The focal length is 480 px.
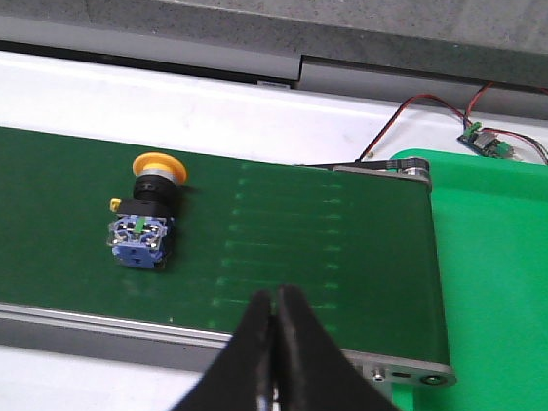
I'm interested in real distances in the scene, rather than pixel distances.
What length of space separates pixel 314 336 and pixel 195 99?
0.469m

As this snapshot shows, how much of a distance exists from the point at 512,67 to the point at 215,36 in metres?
0.302

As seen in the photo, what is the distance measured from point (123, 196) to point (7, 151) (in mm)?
101

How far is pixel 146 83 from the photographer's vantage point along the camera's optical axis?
1.760 feet

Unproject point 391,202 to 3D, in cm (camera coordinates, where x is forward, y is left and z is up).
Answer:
(36.6, -8.9, 0.2)

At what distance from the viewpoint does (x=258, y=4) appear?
48.5cm

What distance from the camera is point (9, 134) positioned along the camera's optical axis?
0.379 meters

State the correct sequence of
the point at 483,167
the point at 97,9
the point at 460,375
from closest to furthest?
the point at 460,375 → the point at 483,167 → the point at 97,9

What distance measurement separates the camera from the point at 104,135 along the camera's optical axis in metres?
0.482

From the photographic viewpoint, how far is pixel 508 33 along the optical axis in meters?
0.486

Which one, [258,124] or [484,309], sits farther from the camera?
[258,124]

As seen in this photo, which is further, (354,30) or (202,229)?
(354,30)

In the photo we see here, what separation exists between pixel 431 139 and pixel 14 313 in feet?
1.368

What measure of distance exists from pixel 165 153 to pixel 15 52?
309mm

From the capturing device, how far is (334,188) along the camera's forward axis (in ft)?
1.218

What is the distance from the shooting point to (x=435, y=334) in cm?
30.1

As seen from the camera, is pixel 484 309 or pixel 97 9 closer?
pixel 484 309

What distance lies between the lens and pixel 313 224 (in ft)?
1.145

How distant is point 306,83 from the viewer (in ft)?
1.809

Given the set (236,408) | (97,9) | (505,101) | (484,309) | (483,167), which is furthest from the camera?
(505,101)

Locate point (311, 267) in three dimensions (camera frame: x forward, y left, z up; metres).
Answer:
(0.326, -0.025, -0.042)

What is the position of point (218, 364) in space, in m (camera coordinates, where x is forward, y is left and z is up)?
(0.080, 0.009, -0.026)

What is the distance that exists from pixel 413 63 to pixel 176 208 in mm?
298
